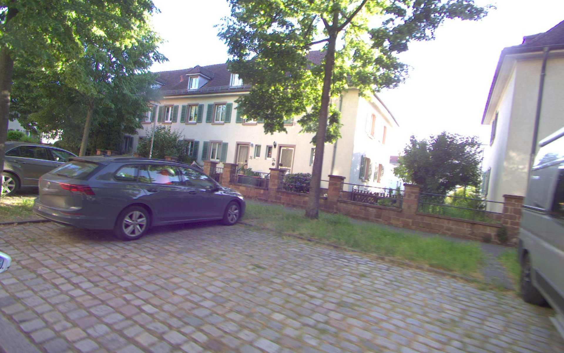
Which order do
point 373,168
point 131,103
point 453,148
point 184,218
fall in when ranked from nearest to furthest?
point 184,218 < point 453,148 < point 131,103 < point 373,168

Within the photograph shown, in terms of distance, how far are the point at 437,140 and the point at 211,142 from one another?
1517cm

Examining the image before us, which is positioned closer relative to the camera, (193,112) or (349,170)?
(349,170)

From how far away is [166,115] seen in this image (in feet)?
81.0

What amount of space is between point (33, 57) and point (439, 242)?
875 centimetres

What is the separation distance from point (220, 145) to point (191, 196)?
51.1 ft

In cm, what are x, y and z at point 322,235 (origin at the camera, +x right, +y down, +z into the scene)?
(93, 117, 688)

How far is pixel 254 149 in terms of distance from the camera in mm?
19325

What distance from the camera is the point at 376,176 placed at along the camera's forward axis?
20.2m

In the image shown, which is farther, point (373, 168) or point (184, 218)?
point (373, 168)

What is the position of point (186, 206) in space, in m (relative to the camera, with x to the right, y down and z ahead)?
(-2.04, 0.45, 6.10)

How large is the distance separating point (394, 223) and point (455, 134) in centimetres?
588

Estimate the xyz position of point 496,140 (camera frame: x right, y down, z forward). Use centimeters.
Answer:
(1048, -209, 1424)

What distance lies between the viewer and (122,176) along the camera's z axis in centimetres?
509

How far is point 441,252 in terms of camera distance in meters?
6.04

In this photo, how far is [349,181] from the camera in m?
15.8

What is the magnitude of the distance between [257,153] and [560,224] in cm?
1705

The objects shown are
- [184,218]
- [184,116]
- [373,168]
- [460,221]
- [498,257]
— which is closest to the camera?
[184,218]

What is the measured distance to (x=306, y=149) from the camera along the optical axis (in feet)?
56.7

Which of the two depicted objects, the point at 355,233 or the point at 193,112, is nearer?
the point at 355,233

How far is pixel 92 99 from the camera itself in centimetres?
1625

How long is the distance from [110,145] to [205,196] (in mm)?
20374

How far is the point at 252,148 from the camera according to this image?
1934cm
